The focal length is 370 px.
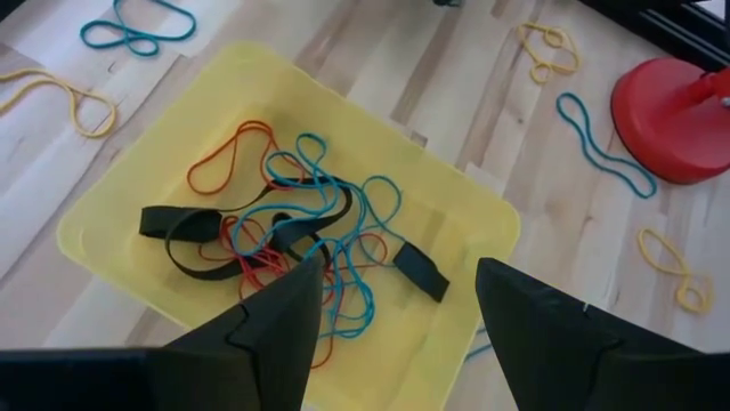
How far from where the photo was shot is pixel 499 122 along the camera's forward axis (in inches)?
14.74

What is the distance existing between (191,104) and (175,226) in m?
0.090

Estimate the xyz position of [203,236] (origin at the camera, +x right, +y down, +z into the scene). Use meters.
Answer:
(-0.123, 0.021, 0.274)

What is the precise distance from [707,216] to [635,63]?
0.635 ft

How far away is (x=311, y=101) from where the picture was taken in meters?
0.301

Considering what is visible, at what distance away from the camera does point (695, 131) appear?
0.390 m

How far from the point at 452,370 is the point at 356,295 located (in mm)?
94

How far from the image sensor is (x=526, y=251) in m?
0.340

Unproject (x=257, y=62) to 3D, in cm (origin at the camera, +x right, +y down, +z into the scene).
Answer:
(-8.7, -11.5, 28.7)

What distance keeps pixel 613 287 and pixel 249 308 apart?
38.1cm

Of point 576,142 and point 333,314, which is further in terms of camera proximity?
point 576,142

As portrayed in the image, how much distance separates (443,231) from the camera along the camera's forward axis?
32.8 cm

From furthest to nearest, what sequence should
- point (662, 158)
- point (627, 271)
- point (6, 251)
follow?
point (662, 158) > point (627, 271) > point (6, 251)

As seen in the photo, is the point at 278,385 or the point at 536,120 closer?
the point at 278,385

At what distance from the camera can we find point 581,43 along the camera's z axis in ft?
1.408

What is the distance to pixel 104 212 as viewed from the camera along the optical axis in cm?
26.5

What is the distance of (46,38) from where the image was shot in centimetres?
30.3
